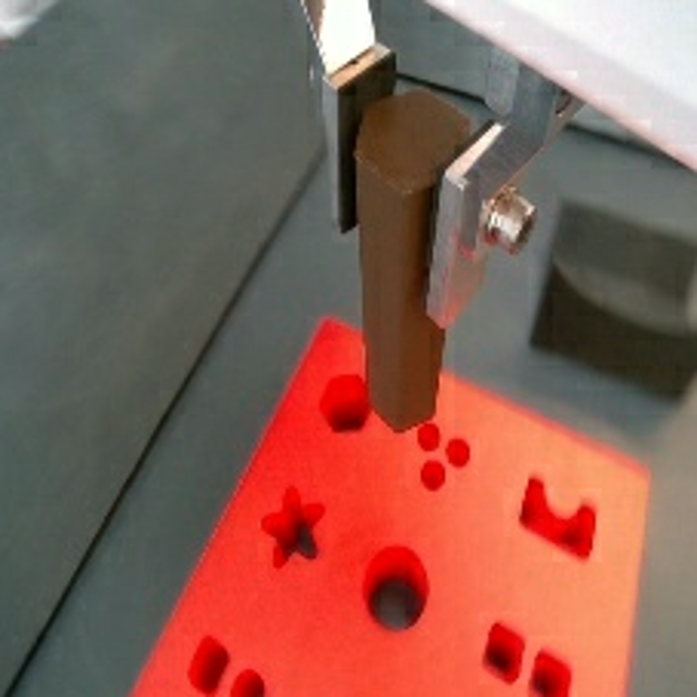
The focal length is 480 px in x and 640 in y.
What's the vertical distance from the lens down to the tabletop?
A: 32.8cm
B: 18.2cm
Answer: A
